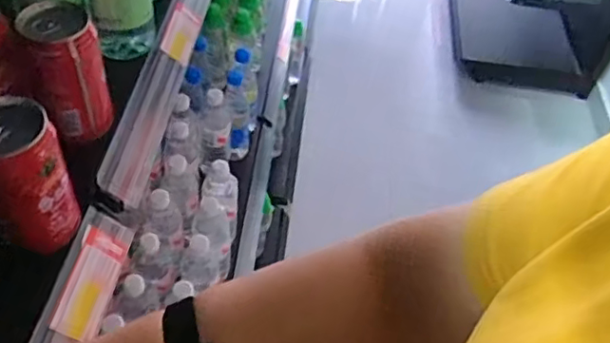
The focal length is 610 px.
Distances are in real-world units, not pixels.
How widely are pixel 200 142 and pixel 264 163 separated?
0.442 meters

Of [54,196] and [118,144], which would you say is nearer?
[54,196]

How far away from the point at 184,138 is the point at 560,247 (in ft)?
3.046

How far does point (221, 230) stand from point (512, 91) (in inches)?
53.37

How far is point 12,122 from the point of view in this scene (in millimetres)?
430

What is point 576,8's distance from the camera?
1.760 meters

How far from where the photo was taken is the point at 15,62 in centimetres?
50.7

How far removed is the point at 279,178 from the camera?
5.584ft

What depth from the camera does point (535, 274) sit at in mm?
272

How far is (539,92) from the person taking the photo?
80.36 inches

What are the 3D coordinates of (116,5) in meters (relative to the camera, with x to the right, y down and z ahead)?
(-0.188, -0.165, 0.595)

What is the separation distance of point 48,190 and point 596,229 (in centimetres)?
36.4

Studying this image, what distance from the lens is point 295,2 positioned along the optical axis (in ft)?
5.475

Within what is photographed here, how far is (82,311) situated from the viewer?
18.90 inches

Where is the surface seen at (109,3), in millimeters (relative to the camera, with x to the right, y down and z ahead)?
(-194, -167, 594)

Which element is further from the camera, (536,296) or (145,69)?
(145,69)

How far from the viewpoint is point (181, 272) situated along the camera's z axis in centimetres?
100.9

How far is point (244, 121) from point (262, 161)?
342 millimetres

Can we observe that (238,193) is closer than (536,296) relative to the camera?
No

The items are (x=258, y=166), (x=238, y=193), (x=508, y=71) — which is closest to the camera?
(x=238, y=193)

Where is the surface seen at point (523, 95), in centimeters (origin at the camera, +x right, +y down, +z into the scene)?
(73.8, -25.8, 205.4)

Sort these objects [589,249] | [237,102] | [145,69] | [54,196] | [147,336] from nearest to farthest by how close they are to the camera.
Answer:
1. [589,249]
2. [147,336]
3. [54,196]
4. [145,69]
5. [237,102]

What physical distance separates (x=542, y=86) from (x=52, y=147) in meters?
1.877
